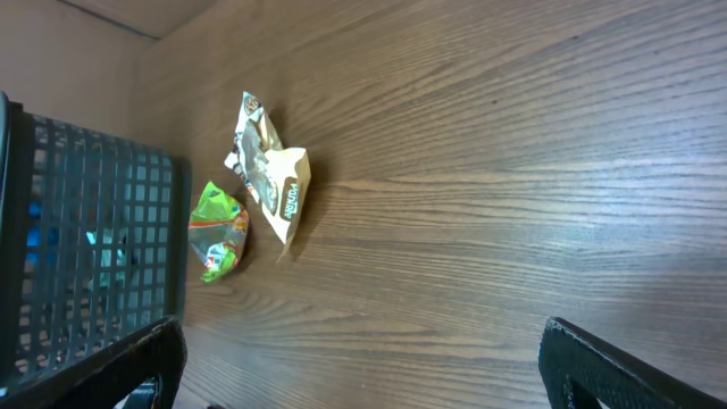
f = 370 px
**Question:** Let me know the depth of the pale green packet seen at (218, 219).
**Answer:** ~58 cm

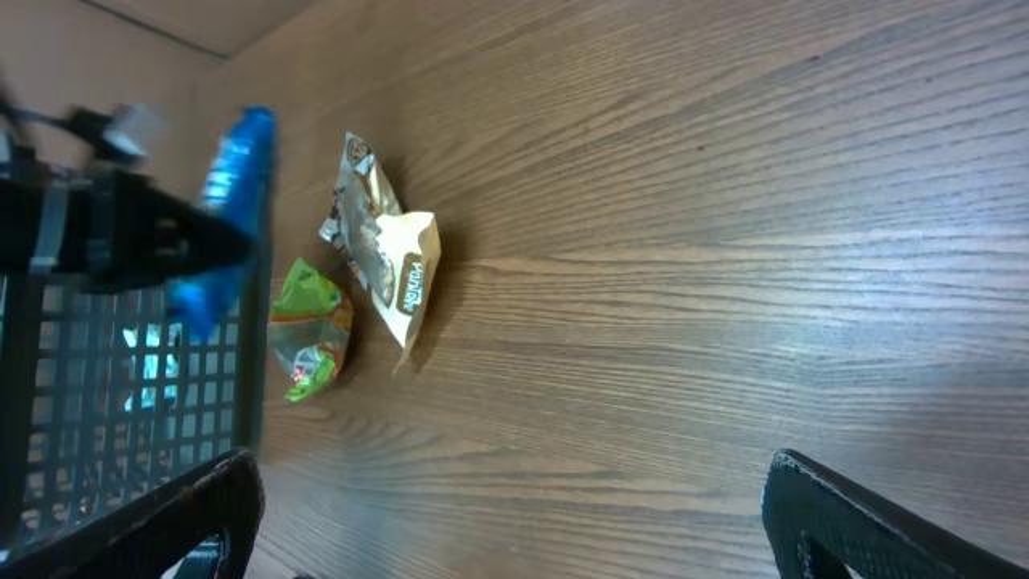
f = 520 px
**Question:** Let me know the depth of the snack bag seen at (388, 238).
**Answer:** ~48 cm

